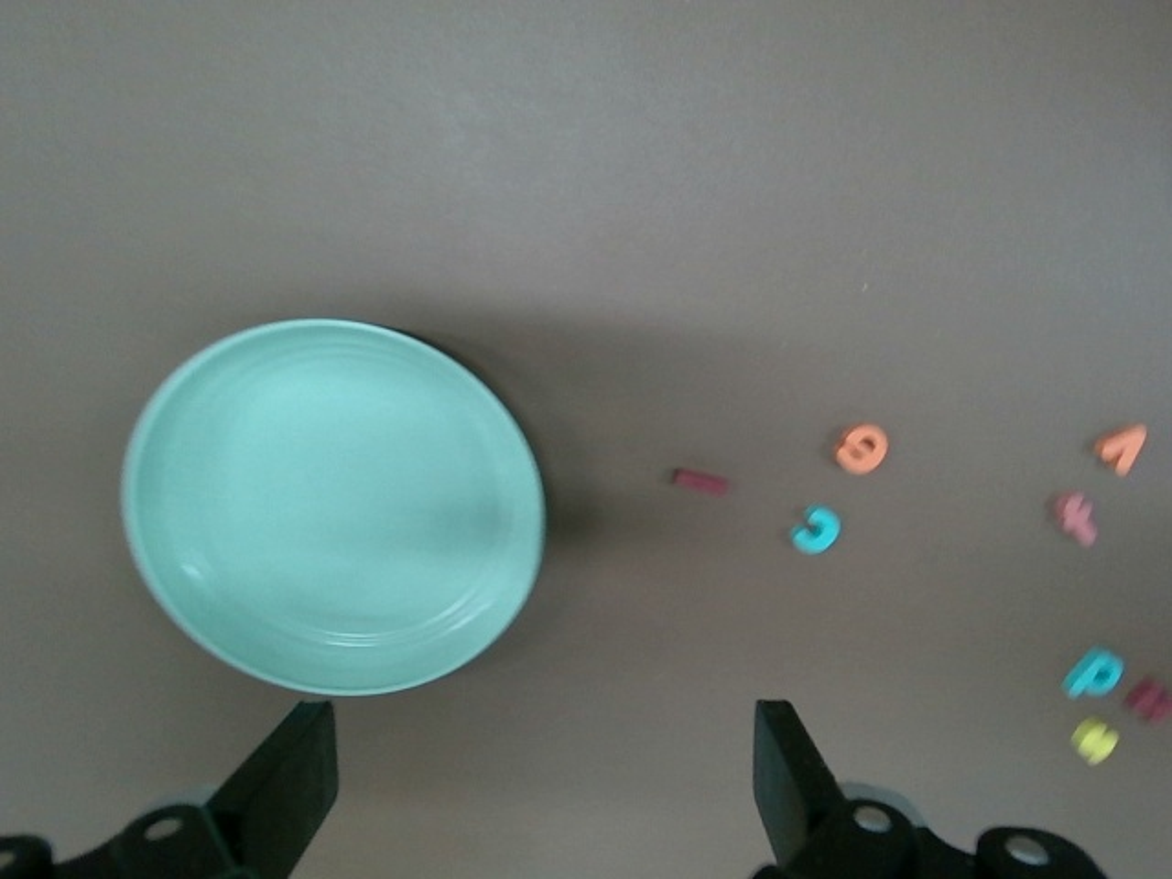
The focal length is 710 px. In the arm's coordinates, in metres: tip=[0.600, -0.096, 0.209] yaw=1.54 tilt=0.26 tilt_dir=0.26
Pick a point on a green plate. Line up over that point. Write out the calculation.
Green plate: at (336, 508)
Spot straight below the gripper: (538, 433)
Error right in the picture ≈ -0.106 m
Error up in the picture ≈ -0.033 m
Picture right, in the arm's axes = (cos(yaw), sin(yaw)) = (cos(1.54), sin(1.54)) = (0.031, 1.000)
Picture up, in the arm's axes = (-sin(yaw), cos(yaw)) = (-1.000, 0.031)
Move = error right * picture right + error up * picture up = -0.106 * (0.031, 1.000) + (-0.033) * (-1.000, 0.031) = (0.030, -0.107) m
New position = tip + move = (0.600, -0.096) + (0.030, -0.107) = (0.630, -0.203) m
Length of the move = sqrt(0.030^2 + (-0.107)^2) = 0.111 m
Lined up to begin with (within 0.02 m)? 0.111 >= 0.02, so no
